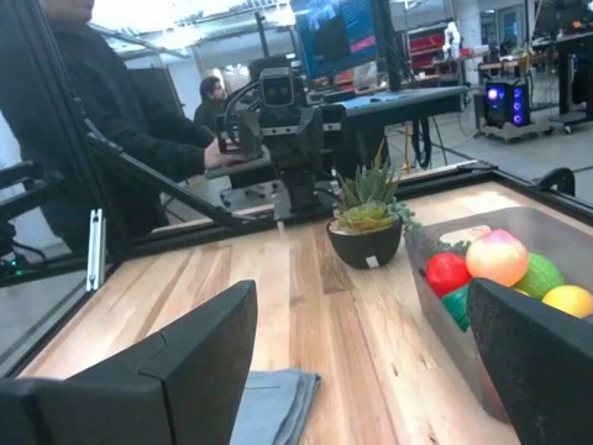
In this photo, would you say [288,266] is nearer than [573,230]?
No

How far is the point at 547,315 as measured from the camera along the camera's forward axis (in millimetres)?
76

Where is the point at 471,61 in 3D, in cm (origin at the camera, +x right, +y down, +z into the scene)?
(229.8, -212.0, 512.5)

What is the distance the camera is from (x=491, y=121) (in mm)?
4989

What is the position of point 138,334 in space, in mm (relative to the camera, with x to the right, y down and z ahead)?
(-193, 138, 507)

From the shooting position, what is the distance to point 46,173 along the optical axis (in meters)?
0.805

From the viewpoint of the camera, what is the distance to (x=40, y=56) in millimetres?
665

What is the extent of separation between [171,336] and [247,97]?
55.9 cm

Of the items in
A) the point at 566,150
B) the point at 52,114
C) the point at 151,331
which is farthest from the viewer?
the point at 566,150

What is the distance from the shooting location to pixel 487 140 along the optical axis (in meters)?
4.848

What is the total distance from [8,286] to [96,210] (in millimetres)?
242

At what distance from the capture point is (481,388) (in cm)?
28.5

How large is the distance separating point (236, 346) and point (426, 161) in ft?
5.223

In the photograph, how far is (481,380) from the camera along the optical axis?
28.0 centimetres

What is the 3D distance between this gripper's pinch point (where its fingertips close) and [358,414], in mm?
240

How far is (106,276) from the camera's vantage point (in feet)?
2.383

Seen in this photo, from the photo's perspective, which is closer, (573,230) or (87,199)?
(573,230)

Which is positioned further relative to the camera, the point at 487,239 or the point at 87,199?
the point at 87,199

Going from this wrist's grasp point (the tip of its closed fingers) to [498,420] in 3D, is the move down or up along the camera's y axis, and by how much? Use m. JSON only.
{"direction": "down", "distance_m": 0.120}

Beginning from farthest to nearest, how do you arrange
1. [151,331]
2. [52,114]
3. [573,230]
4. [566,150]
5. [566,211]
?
[566,150] → [52,114] → [566,211] → [151,331] → [573,230]

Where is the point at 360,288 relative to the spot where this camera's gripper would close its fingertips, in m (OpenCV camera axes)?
(0.059, 0.061, 0.377)

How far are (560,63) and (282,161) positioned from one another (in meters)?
4.969

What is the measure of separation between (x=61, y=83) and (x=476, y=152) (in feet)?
14.613

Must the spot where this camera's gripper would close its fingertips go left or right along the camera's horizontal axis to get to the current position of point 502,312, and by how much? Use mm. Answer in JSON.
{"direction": "right", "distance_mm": 27}

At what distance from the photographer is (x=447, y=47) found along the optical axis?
16.811 feet

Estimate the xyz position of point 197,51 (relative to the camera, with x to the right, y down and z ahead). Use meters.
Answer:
(-1.109, -1.921, 4.601)

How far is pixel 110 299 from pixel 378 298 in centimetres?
41.3
